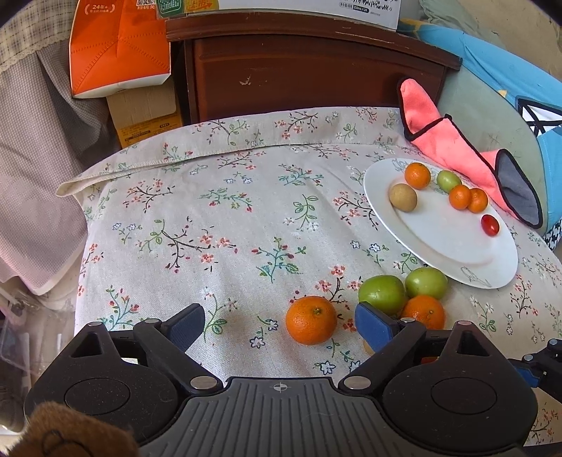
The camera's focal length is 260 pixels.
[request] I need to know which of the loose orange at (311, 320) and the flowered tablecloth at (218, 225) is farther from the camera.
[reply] the flowered tablecloth
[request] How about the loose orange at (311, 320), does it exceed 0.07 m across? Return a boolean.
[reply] false
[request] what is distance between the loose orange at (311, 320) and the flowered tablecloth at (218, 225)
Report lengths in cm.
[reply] 12 cm
